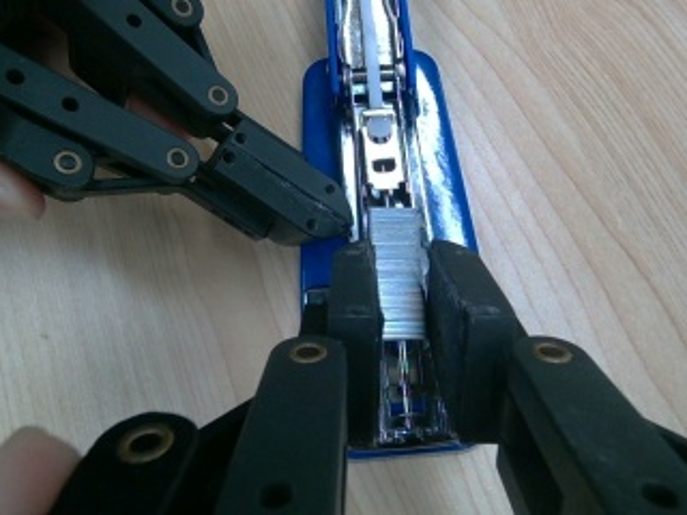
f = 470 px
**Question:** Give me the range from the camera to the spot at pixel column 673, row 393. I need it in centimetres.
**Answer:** about 13.7 centimetres

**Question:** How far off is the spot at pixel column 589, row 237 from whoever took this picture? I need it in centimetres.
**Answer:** about 15.2 centimetres

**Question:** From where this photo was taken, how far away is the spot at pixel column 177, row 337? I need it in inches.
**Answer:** about 6.0 inches

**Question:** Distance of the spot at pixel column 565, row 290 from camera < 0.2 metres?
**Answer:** yes

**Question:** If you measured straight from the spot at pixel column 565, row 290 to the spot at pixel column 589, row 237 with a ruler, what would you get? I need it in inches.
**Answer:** about 0.8 inches

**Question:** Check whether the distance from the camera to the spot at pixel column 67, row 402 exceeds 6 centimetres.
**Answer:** yes

